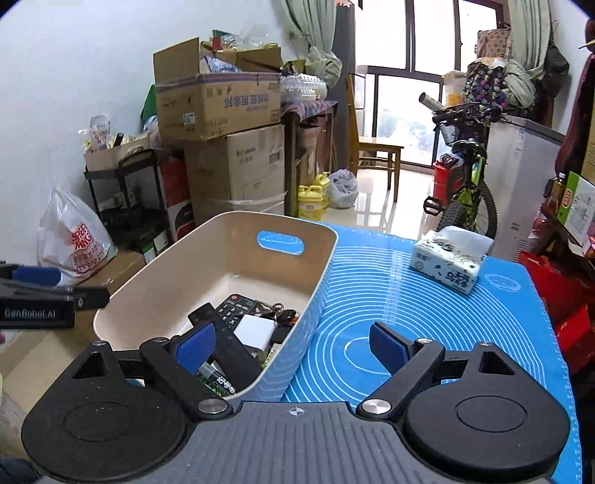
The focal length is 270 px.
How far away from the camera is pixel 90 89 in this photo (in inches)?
32.08

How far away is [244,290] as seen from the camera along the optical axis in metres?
0.459

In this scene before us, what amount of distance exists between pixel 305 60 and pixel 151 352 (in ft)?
6.592

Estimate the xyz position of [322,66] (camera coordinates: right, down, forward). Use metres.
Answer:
(0.172, -1.252, 1.466)

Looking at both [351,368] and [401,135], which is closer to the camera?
[351,368]

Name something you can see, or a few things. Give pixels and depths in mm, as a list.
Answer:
- tissue pack [450,261]: 437 mm
- bicycle [465,178]: 841 mm
- beige bin [238,257]: 472 mm
- blue mat [390,297]: 440 mm
- white block [256,329]: 341 mm

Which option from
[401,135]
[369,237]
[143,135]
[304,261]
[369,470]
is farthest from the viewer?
[401,135]

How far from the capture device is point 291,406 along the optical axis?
0.058m

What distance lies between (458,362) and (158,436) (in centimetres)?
9.1

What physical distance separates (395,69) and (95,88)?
109.32 inches

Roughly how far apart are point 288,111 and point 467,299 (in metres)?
1.081

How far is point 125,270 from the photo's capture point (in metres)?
0.901

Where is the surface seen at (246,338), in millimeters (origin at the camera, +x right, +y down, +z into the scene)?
(-60, 92, 325)

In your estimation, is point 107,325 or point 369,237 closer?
point 107,325

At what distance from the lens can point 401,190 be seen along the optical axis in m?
2.281

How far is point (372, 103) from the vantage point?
2638mm

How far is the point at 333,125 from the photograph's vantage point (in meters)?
2.012

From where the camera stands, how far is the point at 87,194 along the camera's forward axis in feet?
3.223
